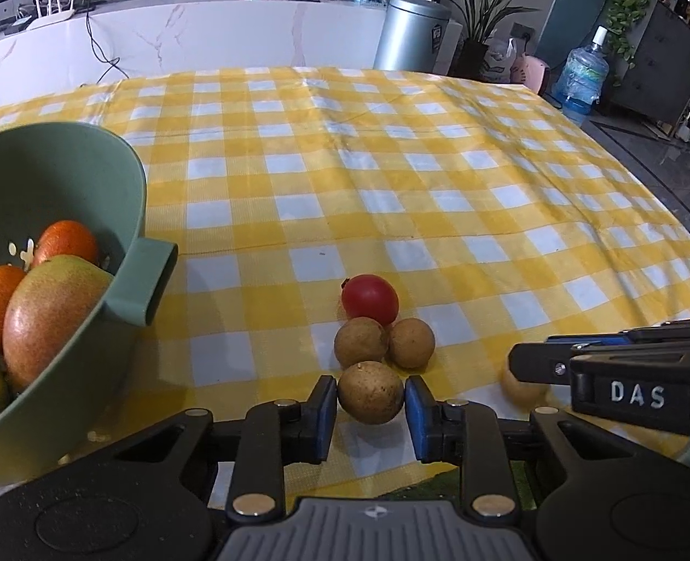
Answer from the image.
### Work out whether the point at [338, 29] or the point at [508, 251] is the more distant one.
the point at [338, 29]

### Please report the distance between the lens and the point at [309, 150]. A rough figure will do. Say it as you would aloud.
three hundred thirty-four millimetres

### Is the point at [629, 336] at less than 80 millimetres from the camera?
nope

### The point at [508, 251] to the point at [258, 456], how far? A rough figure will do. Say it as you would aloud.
two hundred sixty millimetres

